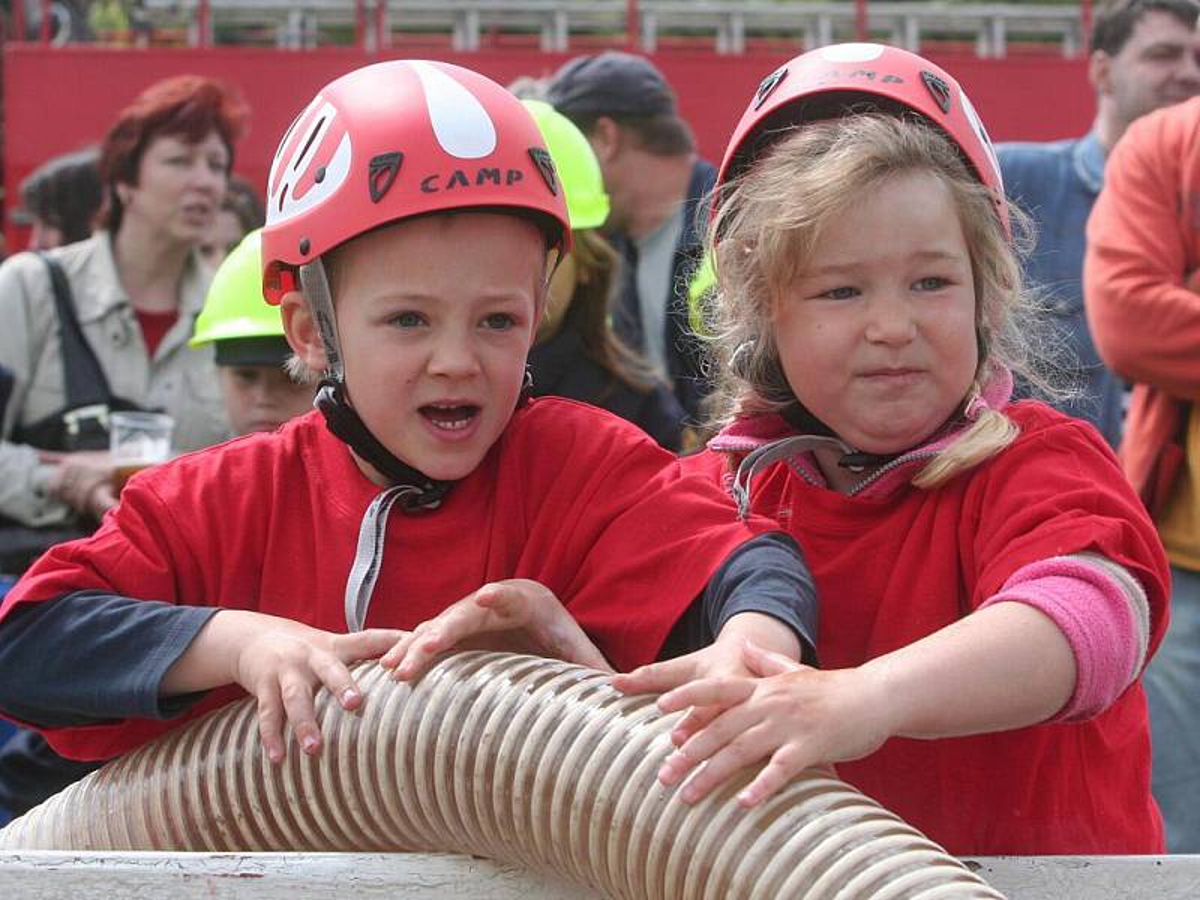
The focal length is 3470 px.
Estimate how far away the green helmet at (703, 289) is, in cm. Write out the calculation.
Edges: (708, 252), (694, 334)
Physical span ≈ 15.1 cm
Span in the image = √((708 − 694)² + (334 − 252)²) = 83 px
Distance = focal length × physical span / span in the image = 3470 × 15.1 / 83 = 631.3 cm
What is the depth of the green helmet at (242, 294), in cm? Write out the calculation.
Edges: (259, 228), (259, 338)
Physical span ≈ 25.9 cm
Span in the image = 338 − 228 = 110 px
Distance = focal length × physical span / span in the image = 3470 × 25.9 / 110 = 817.0 cm
